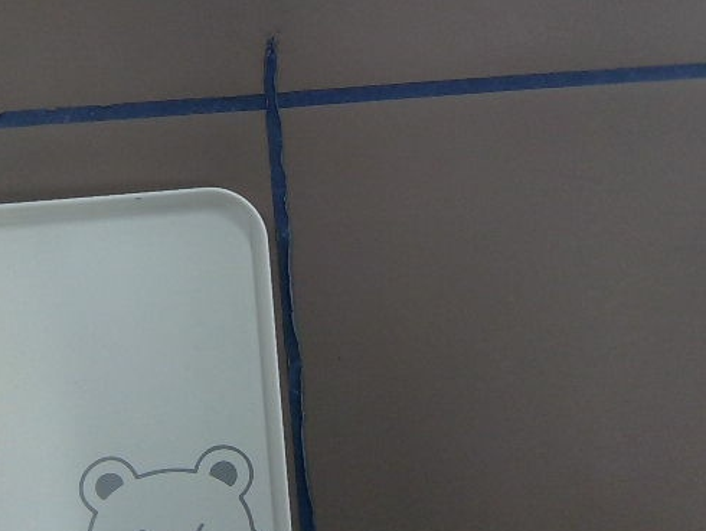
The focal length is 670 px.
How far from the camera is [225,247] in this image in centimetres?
40.7

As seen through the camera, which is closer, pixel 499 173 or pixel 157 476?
pixel 157 476

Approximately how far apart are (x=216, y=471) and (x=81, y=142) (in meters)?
0.216

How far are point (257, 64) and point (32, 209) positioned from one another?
16.2 cm

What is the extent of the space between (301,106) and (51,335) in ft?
0.678

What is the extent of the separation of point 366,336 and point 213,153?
14.8cm

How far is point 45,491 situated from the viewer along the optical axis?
392mm

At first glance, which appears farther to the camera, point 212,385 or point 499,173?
point 499,173

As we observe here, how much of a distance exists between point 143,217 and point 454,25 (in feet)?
0.755

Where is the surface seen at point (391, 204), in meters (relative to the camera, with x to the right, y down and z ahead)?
(0.024, -0.039, 0.422)

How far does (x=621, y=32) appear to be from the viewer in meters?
0.442

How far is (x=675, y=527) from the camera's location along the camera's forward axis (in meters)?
0.441

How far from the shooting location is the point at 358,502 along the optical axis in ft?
1.366

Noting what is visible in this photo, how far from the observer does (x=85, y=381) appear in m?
0.396

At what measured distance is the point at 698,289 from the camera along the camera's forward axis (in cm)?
44.6

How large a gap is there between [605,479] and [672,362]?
3.39 inches

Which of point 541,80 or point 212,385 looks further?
point 541,80

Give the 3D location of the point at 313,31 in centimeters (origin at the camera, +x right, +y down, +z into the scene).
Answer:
(-2.5, -14.7, 41.8)

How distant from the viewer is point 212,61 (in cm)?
41.0

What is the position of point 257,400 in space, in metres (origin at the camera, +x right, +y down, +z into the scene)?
(-0.059, 0.082, 0.408)

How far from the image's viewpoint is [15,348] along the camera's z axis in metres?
0.391
